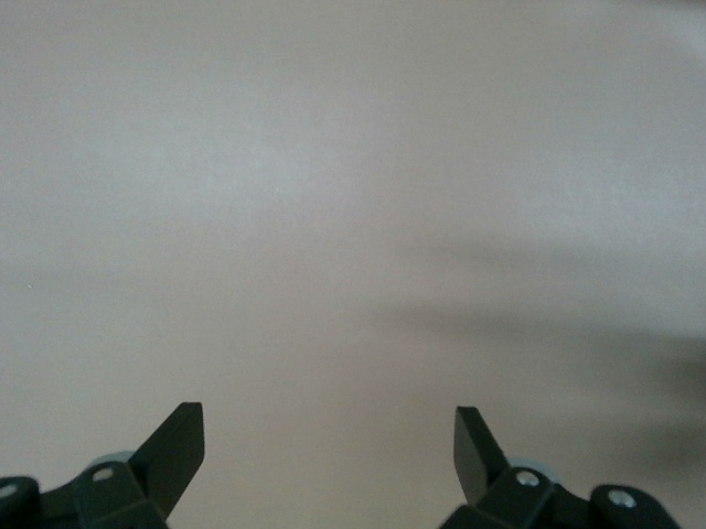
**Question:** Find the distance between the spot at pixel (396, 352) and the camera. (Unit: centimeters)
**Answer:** ~60cm

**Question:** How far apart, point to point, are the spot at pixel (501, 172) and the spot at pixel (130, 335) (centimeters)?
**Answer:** ~57cm

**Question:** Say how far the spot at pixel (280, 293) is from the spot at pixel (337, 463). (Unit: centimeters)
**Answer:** ~26cm

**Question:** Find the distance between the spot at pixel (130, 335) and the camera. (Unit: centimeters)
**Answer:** ~61cm

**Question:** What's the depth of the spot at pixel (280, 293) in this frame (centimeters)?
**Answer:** ~60cm

